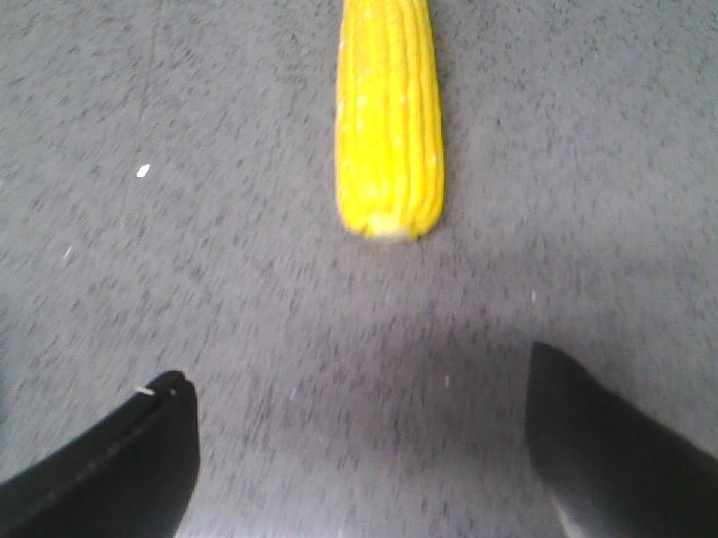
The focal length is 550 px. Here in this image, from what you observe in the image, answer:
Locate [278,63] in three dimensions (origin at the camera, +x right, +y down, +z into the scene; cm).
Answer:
(-4.3, -10.9, 31.3)

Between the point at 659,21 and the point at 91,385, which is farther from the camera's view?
the point at 659,21

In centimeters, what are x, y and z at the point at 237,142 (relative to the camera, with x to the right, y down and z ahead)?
(-6.4, -6.1, 29.8)

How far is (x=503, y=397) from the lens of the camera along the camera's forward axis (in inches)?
10.02

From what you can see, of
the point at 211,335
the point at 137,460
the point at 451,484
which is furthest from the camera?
the point at 211,335

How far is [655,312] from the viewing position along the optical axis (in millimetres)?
266

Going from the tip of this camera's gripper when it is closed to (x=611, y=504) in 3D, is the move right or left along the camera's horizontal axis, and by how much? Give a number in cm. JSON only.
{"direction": "right", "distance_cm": 3.6}

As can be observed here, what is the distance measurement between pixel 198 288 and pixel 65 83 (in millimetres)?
146

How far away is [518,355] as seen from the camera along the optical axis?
0.260 metres

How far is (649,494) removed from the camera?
0.243 feet

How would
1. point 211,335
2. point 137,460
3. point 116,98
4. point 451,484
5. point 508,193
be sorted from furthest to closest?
point 116,98
point 508,193
point 211,335
point 451,484
point 137,460

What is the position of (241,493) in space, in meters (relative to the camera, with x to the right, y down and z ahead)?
(-0.050, 0.104, 0.243)

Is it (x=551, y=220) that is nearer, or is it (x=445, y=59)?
(x=551, y=220)

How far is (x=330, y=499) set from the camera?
0.242 metres

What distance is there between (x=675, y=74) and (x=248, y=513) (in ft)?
1.031

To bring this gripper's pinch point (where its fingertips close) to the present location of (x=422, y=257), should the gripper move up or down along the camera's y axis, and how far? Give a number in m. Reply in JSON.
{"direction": "up", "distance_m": 0.031}

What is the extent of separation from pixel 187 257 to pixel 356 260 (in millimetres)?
85

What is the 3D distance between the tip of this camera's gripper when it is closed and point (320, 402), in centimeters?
14.4

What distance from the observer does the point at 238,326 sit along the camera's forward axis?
0.266 m

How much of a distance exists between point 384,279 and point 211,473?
0.387ft

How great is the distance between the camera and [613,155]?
29.2 centimetres

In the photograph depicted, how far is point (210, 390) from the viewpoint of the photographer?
0.257 metres

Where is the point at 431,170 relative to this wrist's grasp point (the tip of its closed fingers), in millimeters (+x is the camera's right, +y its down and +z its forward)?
(31, -70, 131)

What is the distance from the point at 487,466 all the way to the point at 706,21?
27.8 cm

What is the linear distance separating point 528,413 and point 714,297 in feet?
0.657

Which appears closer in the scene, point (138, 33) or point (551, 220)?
point (551, 220)

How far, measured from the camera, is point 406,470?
0.805 feet
